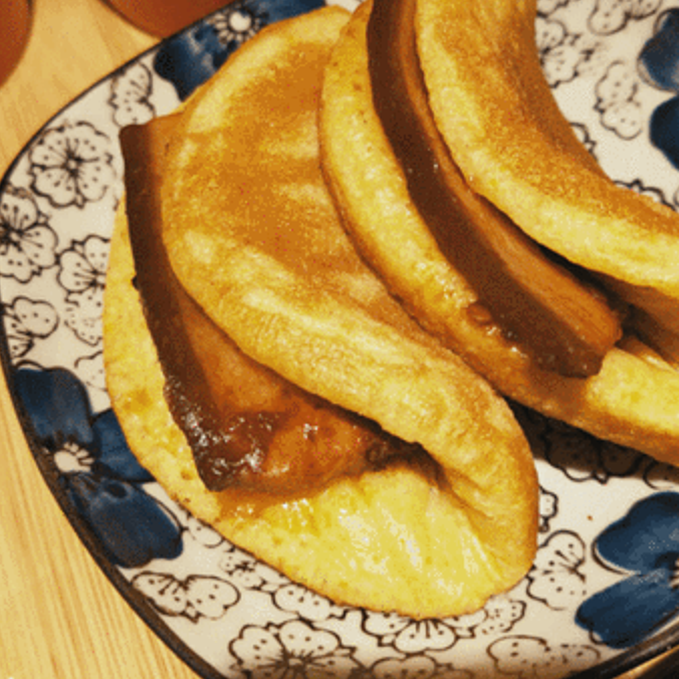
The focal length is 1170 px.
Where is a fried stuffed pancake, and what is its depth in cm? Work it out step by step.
Pixel: (316, 348)
Edge pixels: (195, 95), (442, 613)
Size in the image = √((442 - 195)² + (613 - 95)²) = 574 px
True size ≈ 10.3 cm
Depth = focal length · true size / size in the image = 1170 · 10.3 / 574 = 21.0 cm
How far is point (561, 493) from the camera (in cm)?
22.5
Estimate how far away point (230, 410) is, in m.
0.201
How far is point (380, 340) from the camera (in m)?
0.196
